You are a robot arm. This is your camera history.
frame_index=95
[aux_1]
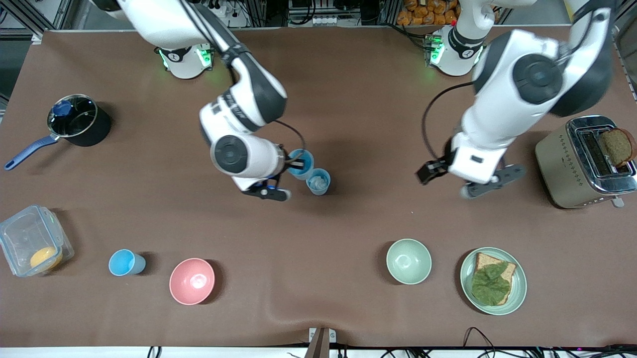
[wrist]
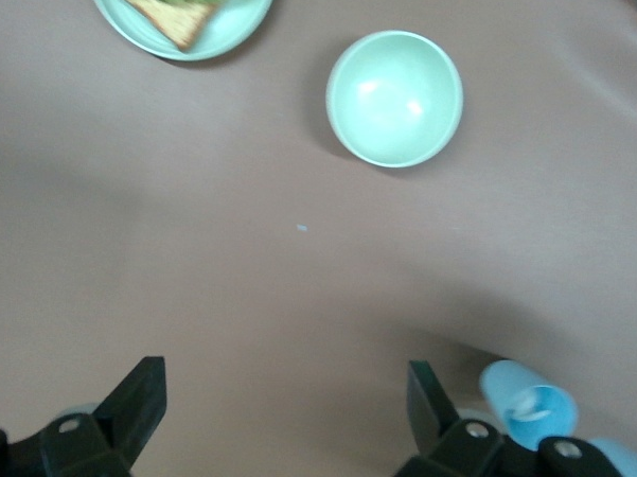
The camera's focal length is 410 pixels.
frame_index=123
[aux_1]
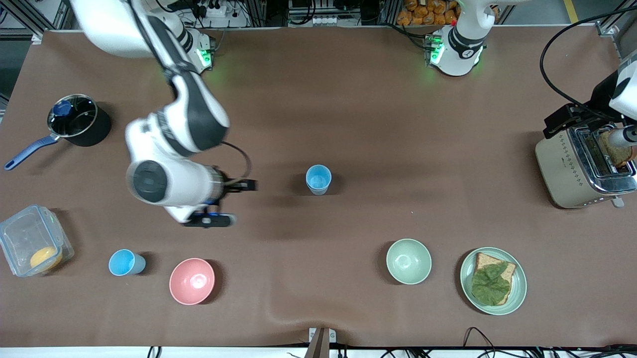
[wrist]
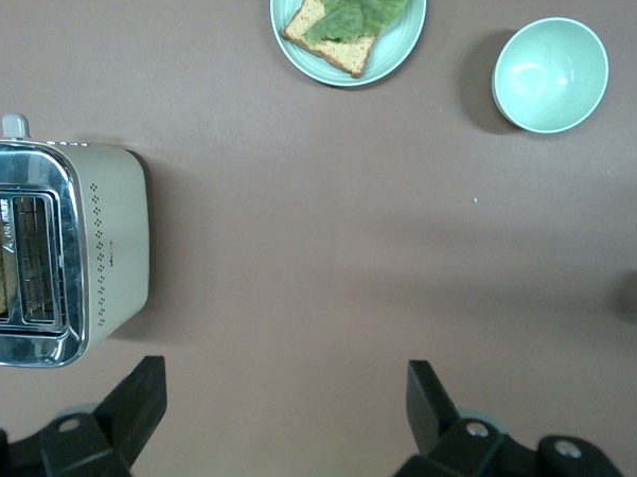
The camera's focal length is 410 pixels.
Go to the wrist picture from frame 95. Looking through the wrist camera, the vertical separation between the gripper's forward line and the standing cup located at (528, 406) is 0.155 meters down.
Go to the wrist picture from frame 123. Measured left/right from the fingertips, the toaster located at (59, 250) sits 0.260 meters left.
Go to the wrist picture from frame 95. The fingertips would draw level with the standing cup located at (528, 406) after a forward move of 0.264 meters.
